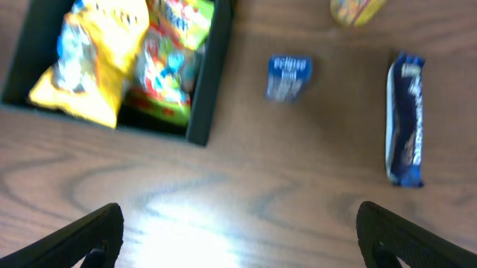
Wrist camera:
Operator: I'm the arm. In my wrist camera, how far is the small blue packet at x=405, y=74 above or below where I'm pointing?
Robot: The tool-frame vertical offset from the gripper line to the small blue packet at x=405, y=74 comes out to 0.019 m up.
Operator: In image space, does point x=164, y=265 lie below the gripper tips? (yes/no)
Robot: Yes.
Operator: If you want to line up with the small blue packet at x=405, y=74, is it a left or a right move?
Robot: To grasp the small blue packet at x=405, y=74, the jaws have to slide right.
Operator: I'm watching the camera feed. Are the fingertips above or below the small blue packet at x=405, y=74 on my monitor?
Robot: The fingertips appear below the small blue packet at x=405, y=74 in the image.
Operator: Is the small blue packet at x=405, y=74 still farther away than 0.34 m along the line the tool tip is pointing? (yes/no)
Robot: No.
